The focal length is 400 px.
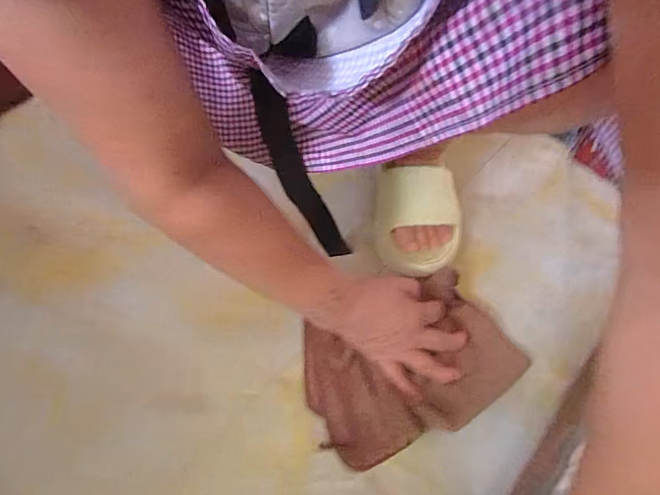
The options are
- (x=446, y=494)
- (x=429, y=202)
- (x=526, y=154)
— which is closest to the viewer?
(x=446, y=494)

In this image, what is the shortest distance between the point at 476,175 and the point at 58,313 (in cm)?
59.1

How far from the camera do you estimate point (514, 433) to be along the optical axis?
0.411 meters

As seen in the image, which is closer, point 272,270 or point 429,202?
point 272,270

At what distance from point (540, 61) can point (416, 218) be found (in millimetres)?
357

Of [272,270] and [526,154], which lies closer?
[272,270]

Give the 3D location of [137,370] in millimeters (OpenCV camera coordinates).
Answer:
(-211, 134, 434)

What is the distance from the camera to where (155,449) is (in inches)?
15.61

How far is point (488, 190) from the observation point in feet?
1.904

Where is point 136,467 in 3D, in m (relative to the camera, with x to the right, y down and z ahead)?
(-0.189, 0.214, 0.387)

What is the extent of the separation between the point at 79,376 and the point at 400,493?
36.4 cm

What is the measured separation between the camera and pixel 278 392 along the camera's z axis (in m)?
0.435

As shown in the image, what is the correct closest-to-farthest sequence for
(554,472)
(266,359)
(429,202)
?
1. (554,472)
2. (266,359)
3. (429,202)

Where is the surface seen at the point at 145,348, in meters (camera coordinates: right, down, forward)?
(-0.208, 0.114, 0.445)

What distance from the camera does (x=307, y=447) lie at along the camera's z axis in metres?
0.406

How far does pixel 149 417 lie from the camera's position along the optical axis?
412 millimetres

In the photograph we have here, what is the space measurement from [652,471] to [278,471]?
0.318 metres

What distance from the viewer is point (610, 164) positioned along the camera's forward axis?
0.299m

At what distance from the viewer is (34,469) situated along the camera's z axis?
38.8 cm

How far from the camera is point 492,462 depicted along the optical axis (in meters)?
0.397

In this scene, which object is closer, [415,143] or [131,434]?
[415,143]

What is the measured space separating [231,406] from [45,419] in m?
0.192

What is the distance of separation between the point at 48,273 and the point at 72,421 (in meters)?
0.200
